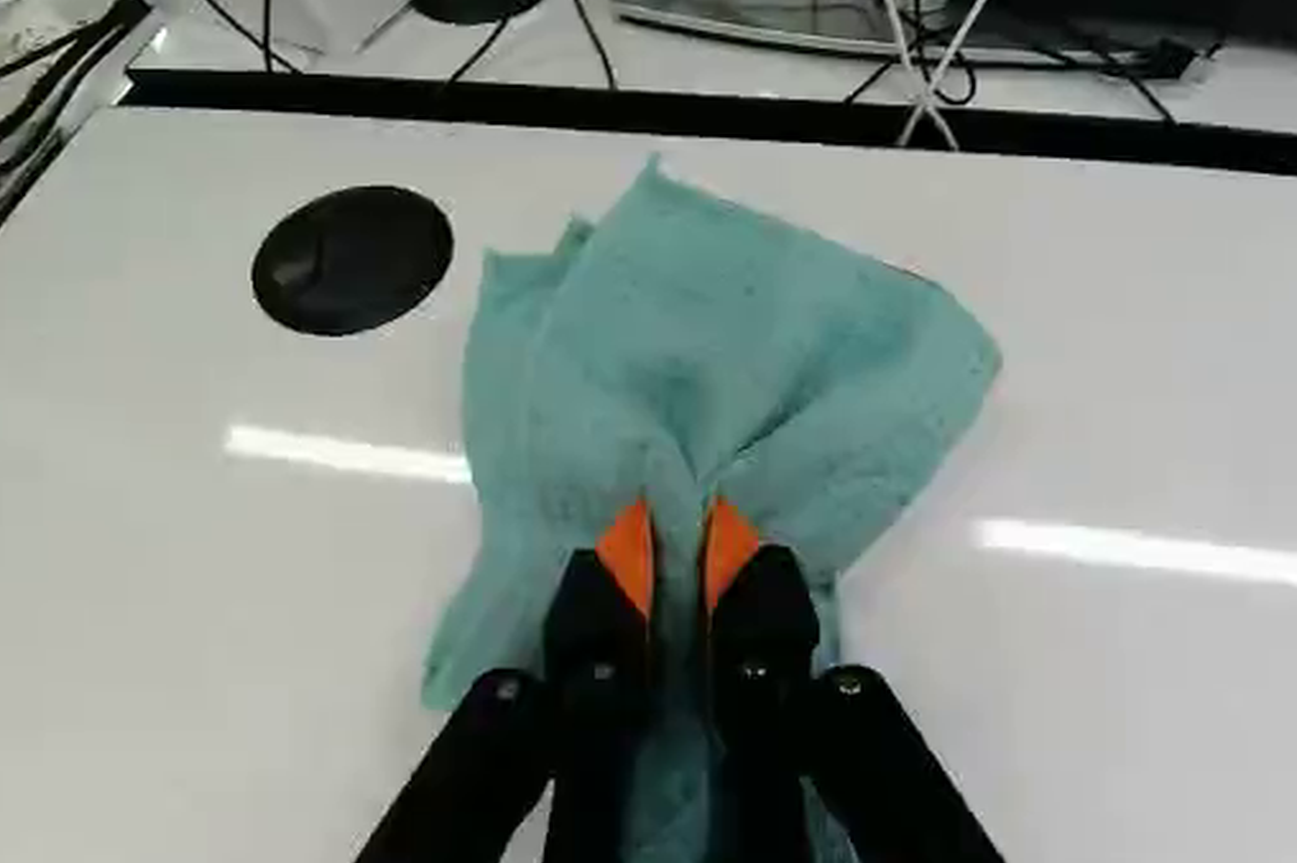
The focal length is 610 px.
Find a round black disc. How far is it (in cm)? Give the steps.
Location: (363, 251)
Endpoints: (263, 305), (443, 215)
Size in the image = √((443 − 263)² + (305 − 215)²) = 201 px
Actual size ≈ 8.8 cm
Distance from the camera = focal length × actual size ÷ size in the image = 610 × 8.8 ÷ 201 = 26.7 cm
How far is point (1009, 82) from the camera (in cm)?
32.1
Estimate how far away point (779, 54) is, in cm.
33.4
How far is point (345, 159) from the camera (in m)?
0.308
